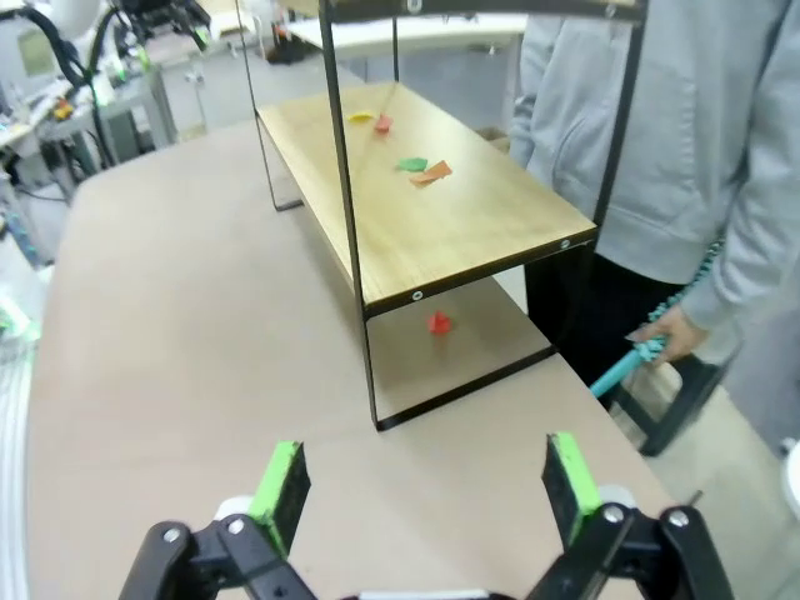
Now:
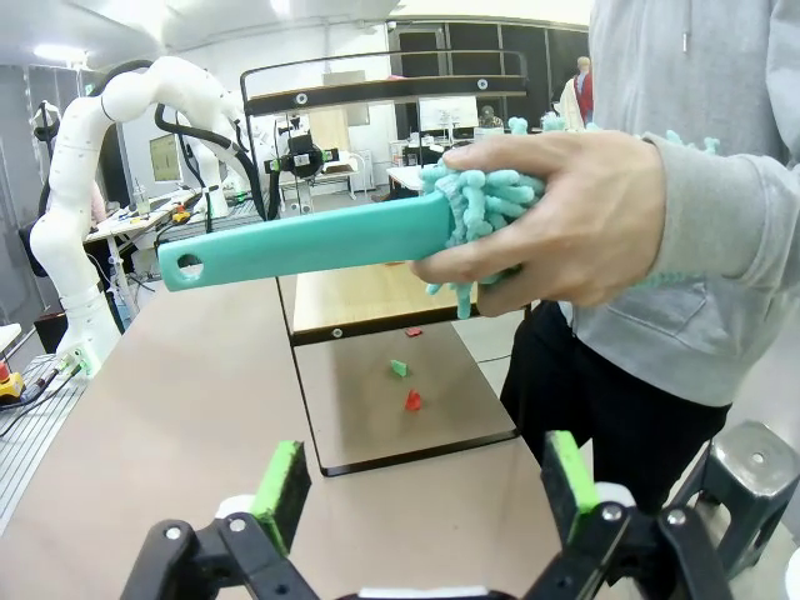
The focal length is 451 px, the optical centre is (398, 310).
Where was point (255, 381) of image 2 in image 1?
[242, 321]
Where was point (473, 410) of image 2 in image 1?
[504, 327]
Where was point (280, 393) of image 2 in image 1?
[279, 332]
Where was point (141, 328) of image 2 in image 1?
[69, 269]
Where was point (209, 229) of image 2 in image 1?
[97, 120]
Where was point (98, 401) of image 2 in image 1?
[56, 387]
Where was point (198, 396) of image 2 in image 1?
[179, 355]
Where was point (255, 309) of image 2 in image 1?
[201, 220]
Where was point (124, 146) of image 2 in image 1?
out of view
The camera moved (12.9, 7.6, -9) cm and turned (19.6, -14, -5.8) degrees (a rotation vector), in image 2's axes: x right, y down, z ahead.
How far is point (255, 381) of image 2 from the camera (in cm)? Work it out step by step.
In image 1: (242, 321)
Lens distortion: small
Without the rotation = (242, 321) rotated by (-19.6, 14, 5.8) degrees = (345, 468)
Disparity in x = 345 - 255 = 90 px
Pixels from centre = 345 - 398 = -53 px
Depth = (focal length * move right - pixels from centre * move ahead) / disparity = (451 * 12.9 - (-53) * (-9)) / 90 = (5817.9 - 477) / 90 = 5340.9 / 90 = 59.3 cm
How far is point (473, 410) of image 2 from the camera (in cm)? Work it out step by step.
In image 1: (504, 327)
Lens distortion: small
Without the rotation = (504, 327) rotated by (-19.6, 14, 5.8) degrees = (635, 520)
Disparity in x = 635 - 473 = 162 px
Pixels from centre = 635 - 398 = 237 px
Depth = (focal length * move right - pixels from centre * move ahead) / disparity = (451 * 12.9 - 237 * (-9)) / 162 = (5817.9 - (-2133)) / 162 = 7950.9 / 162 = 49.1 cm
